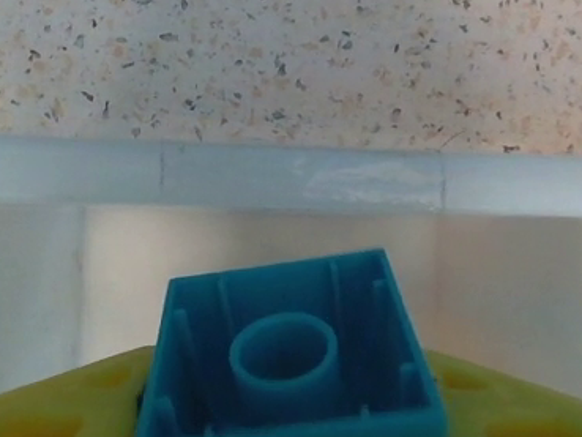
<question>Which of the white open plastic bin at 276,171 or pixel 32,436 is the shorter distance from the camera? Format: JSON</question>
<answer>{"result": "pixel 32,436"}</answer>
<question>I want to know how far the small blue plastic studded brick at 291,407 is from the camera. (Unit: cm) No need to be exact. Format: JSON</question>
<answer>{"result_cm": 8}</answer>
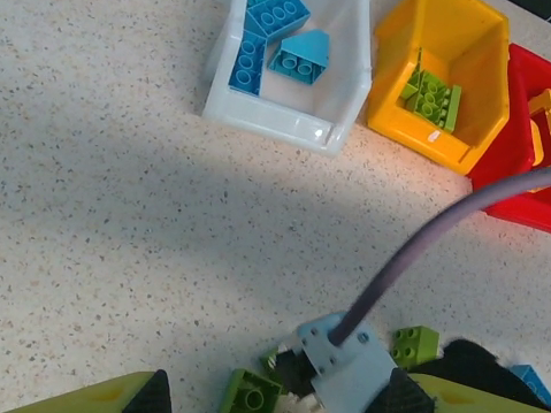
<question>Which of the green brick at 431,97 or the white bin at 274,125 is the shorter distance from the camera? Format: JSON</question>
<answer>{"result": "white bin"}</answer>
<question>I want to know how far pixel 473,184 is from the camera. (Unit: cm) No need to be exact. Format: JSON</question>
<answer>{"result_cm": 49}</answer>
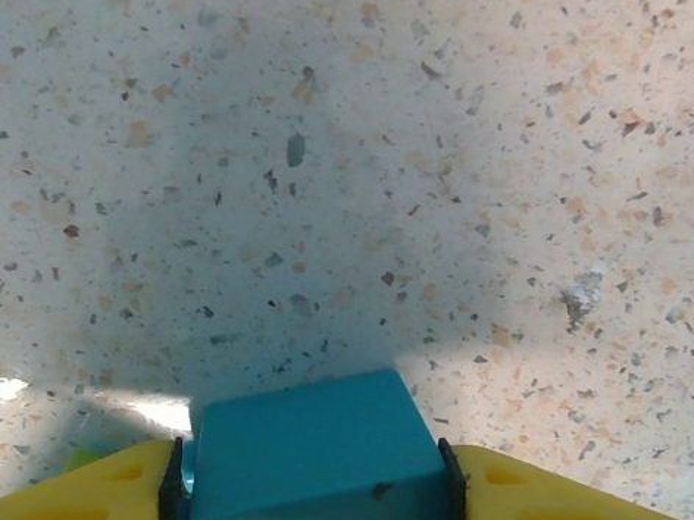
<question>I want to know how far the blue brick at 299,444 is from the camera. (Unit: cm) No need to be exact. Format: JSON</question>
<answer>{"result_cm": 9}</answer>
